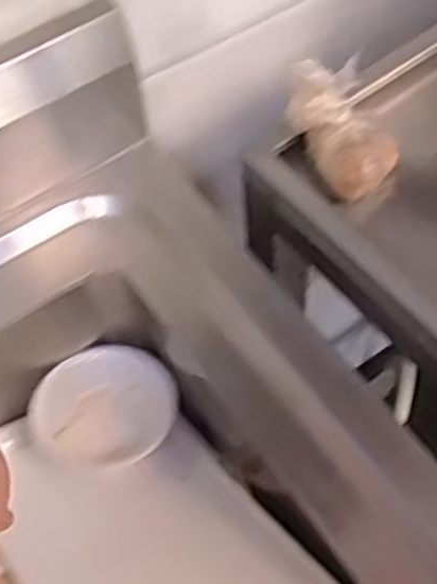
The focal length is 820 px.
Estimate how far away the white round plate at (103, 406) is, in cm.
68.5
